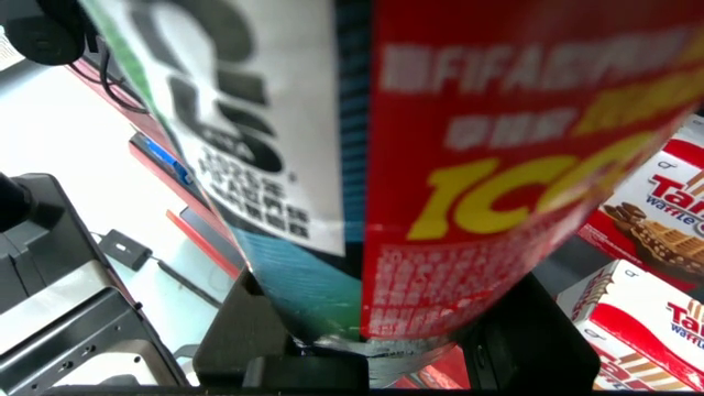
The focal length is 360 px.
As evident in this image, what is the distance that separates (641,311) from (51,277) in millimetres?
521

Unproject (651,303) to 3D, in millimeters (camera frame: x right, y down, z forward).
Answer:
(137, 48, 161)

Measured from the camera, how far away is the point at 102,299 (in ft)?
1.265

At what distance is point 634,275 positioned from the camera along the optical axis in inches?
6.63

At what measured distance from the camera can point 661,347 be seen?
0.497 feet

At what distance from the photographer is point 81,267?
402 mm

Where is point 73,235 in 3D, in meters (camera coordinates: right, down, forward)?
(-0.334, 0.045, 0.428)

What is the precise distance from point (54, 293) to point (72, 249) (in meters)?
0.055

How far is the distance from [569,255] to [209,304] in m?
1.274

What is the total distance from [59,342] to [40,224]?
0.153 m

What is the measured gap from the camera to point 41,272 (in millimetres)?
398

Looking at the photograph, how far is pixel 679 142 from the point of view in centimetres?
20.2

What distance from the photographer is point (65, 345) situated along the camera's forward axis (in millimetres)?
363

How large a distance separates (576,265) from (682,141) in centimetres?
12.2

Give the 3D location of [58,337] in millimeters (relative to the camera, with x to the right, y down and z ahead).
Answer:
(-298, 142, 363)

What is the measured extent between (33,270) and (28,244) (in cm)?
3.8

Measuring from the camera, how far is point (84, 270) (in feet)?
1.312

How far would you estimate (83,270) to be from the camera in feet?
1.312
